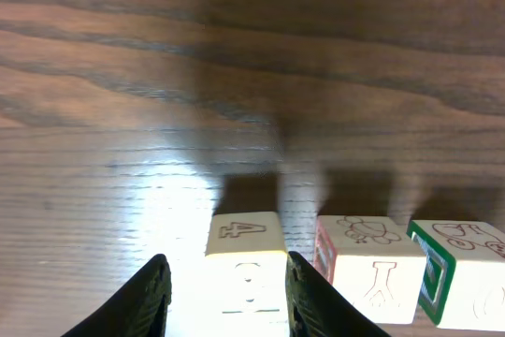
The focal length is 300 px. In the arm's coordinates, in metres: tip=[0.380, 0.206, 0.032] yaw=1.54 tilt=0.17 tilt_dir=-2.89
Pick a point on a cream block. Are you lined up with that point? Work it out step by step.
Cream block: at (246, 238)
Going straight down, the gripper lands at: (222, 259)
Gap right in the image ~ 0.008 m
Gap up in the image ~ 0.003 m
Image right, in the arm's axes = (cos(yaw), sin(yaw)) = (cos(1.54), sin(1.54)) = (0.031, 1.000)
Image up, in the arm's axes = (-sin(yaw), cos(yaw)) = (-1.000, 0.031)
Move = gap right * image right + gap up * image up = 0.008 * (0.031, 1.000) + 0.003 * (-1.000, 0.031) = (-0.003, 0.008) m
Target = tip + move = (0.380, 0.206) + (-0.003, 0.008) = (0.377, 0.214) m
Length of the move = sqrt((-0.003)**2 + 0.008**2) = 0.009 m
Lined up (within 0.02 m)? 0.009 < 0.02, so yes
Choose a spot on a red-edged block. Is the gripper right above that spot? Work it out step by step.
Red-edged block: at (369, 257)
Going straight down, the gripper lands at: (222, 259)
Gap right in the image ~ 0.050 m
Gap up in the image ~ 0.002 m
Image right, in the arm's axes = (cos(yaw), sin(yaw)) = (cos(1.54), sin(1.54)) = (0.031, 1.000)
Image up, in the arm's axes = (-sin(yaw), cos(yaw)) = (-1.000, 0.031)
Move = gap right * image right + gap up * image up = 0.050 * (0.031, 1.000) + 0.002 * (-1.000, 0.031) = (0.000, 0.050) m
Target = tip + move = (0.380, 0.206) + (0.000, 0.050) = (0.380, 0.256) m
Length of the move = sqrt(0.000**2 + 0.050**2) = 0.050 m
Lined up (within 0.02 m)? 0.050 >= 0.02, so no
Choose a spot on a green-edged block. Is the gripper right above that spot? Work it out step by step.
Green-edged block: at (467, 267)
Going straight down, the gripper lands at: (222, 259)
Gap right in the image ~ 0.082 m
Gap up in the image ~ 0.000 m
Image right, in the arm's axes = (cos(yaw), sin(yaw)) = (cos(1.54), sin(1.54)) = (0.031, 1.000)
Image up, in the arm's axes = (-sin(yaw), cos(yaw)) = (-1.000, 0.031)
Move = gap right * image right + gap up * image up = 0.082 * (0.031, 1.000) + 0.000 * (-1.000, 0.031) = (0.003, 0.082) m
Target = tip + move = (0.380, 0.206) + (0.003, 0.082) = (0.383, 0.288) m
Length of the move = sqrt(0.003**2 + 0.082**2) = 0.082 m
Lined up (within 0.02 m)? 0.082 >= 0.02, so no
